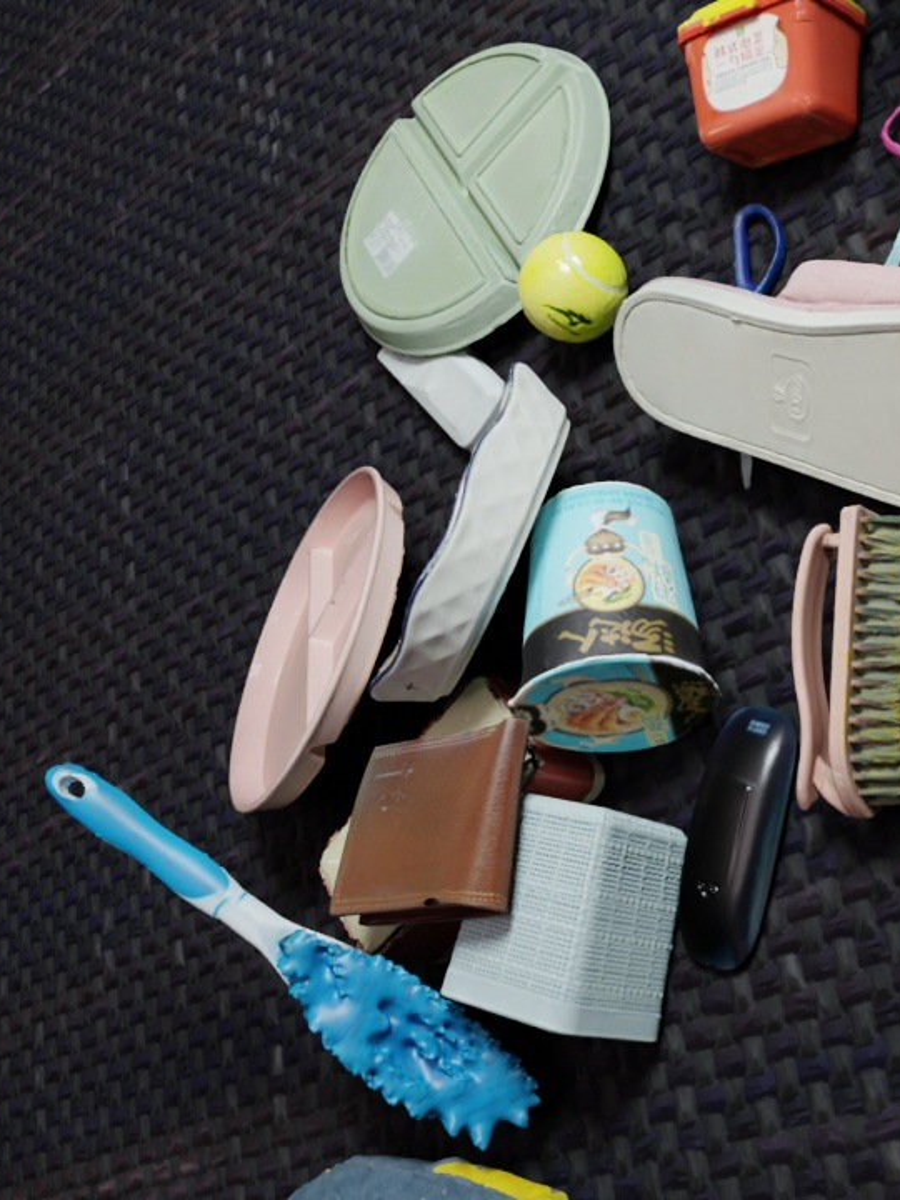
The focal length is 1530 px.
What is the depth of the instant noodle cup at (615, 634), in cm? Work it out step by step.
Edge pixels: (611, 481), (611, 754)
Physical size ≈ 14.7 cm
Size in the image = 754 - 481 = 273 px
Depth = focal length * physical size / size in the image = 1530 * 14.7 / 273 = 82.4 cm
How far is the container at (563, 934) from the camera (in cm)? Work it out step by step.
Edge pixels: (604, 806), (544, 1030)
Physical size ≈ 12.1 cm
Size in the image = sqrt((604 - 544)^2 + (1030 - 806)^2) = 232 px
Depth = focal length * physical size / size in the image = 1530 * 12.1 / 232 = 79.8 cm
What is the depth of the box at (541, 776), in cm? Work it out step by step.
Edge pixels: (549, 748), (362, 950)
Physical size ≈ 15.8 cm
Size in the image = sqrt((549 - 362)^2 + (950 - 748)^2) = 275 px
Depth = focal length * physical size / size in the image = 1530 * 15.8 / 275 = 87.9 cm
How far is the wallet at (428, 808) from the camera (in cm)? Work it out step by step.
Edge pixels: (428, 738), (428, 919)
Physical size ≈ 9.5 cm
Size in the image = 919 - 738 = 181 px
Depth = focal length * physical size / size in the image = 1530 * 9.5 / 181 = 80.3 cm
